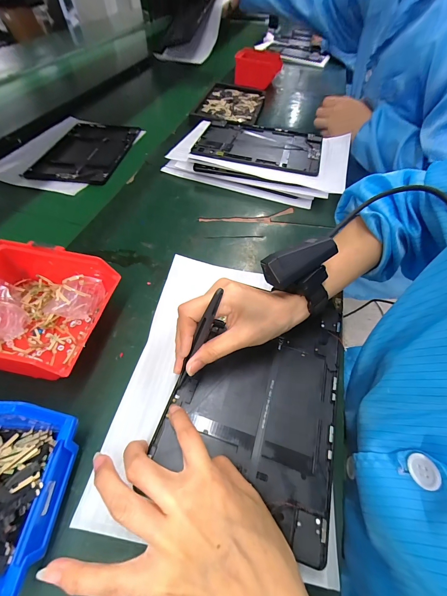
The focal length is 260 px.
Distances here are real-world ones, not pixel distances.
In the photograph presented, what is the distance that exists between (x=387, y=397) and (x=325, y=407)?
6.4cm

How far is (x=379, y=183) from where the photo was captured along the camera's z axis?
0.28m

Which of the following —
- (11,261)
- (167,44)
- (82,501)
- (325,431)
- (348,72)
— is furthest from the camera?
(348,72)

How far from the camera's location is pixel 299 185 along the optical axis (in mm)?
451

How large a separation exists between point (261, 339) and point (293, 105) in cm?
77.3

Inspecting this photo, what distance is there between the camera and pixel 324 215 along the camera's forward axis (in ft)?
1.45

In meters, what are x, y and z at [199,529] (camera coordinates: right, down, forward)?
(-0.015, 0.144, 0.164)

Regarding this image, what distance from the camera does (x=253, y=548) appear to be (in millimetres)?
158

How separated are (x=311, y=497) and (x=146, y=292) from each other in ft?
0.89

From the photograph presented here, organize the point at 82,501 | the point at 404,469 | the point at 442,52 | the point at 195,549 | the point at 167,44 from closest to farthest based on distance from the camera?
the point at 195,549 < the point at 404,469 < the point at 82,501 < the point at 442,52 < the point at 167,44

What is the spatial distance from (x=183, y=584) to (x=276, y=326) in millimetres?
183

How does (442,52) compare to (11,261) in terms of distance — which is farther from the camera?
(442,52)

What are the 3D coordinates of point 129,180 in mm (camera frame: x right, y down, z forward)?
(-169, -211, 472)

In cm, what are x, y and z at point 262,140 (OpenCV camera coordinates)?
(7.7, -30.8, 51.6)

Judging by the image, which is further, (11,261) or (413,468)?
(11,261)

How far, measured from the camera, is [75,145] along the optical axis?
56.2cm

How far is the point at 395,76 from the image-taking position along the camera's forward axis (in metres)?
0.48

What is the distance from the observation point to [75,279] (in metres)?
0.29

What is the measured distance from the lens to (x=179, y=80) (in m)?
0.90

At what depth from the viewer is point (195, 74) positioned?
2.748 ft

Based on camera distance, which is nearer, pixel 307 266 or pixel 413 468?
pixel 413 468

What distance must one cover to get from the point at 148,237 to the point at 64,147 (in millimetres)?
353

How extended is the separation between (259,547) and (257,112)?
803 millimetres
